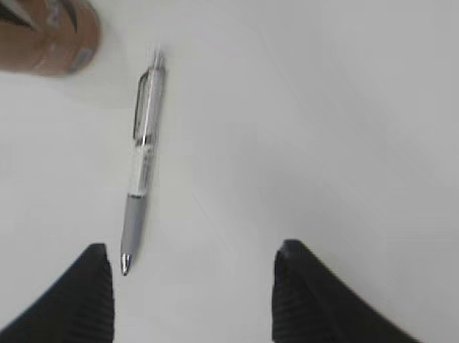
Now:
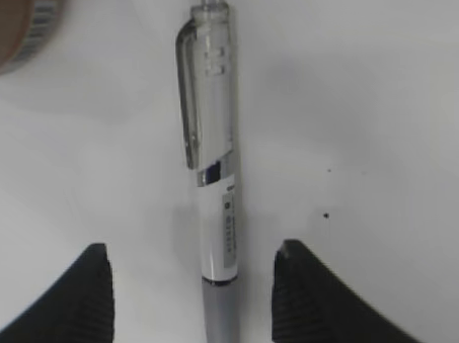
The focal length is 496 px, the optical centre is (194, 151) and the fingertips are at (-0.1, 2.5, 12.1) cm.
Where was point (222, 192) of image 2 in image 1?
[144, 151]
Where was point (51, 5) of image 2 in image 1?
[88, 51]
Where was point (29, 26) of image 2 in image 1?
[76, 58]
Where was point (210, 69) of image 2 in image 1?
[150, 94]
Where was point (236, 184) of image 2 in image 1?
[153, 151]
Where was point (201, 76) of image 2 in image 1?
[146, 96]
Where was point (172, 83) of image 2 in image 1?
[134, 99]
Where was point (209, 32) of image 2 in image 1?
[152, 78]
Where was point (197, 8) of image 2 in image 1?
[150, 67]
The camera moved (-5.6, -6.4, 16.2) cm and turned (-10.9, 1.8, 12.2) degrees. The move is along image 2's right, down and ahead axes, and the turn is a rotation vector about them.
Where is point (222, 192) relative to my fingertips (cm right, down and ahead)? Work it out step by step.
Same point in image 1: (144, 151)
Lens distortion: small
Corrected for the turn = (144, 151) rotated by (10.9, -1.8, -12.2) degrees = (118, 69)
Parallax in y = 69 - 192 = -123 px
Pixels from centre = 69 - 151 = -82 px
Depth = (focal length * move down - pixels from centre * move ahead) / parallax = (496 * (-6.4) - (-82) * 16.2) / (-123) = (-3174.4 - (-1328.4)) / (-123) = -1846 / (-123) = 15.0 cm
Right of the camera = (x - centre x) * depth / focal length = (222 - 194) * 15.0 / 496 = 0.8 cm
Down from the camera = (y - centre y) * depth / focal length = (192 - 151) * 15.0 / 496 = 1.2 cm
Offset = (right, down, depth) - fingertips = (0.8, 1.2, 15.0) - (-0.1, 2.5, 12.1) = (0.9, -1.3, 2.9) cm
Between the fingers? no
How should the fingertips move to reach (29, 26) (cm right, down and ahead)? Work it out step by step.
Same point in image 1: (76, 58)
Lens distortion: small
Corrected for the turn = (76, 58) rotated by (10.9, -1.8, -12.2) degrees = (24, -14)
Parallax in y = -14 - 26 = -40 px
Pixels from centre = -14 - 151 = -165 px
Depth = (focal length * move down - pixels from centre * move ahead) / parallax = (496 * (-6.4) - (-165) * 16.2) / (-40) = (-3174.4 - (-2673)) / (-40) = -501.4 / (-40) = 12.5 cm
Right of the camera = (x - centre x) * depth / focal length = (29 - 194) * 12.5 / 496 = -4.2 cm
Down from the camera = (y - centre y) * depth / focal length = (26 - 151) * 12.5 / 496 = -3.2 cm
Offset = (right, down, depth) - fingertips = (-4.2, -3.2, 12.5) - (-0.1, 2.5, 12.1) = (-4.1, -5.7, 0.4) cm
Between the fingers? no
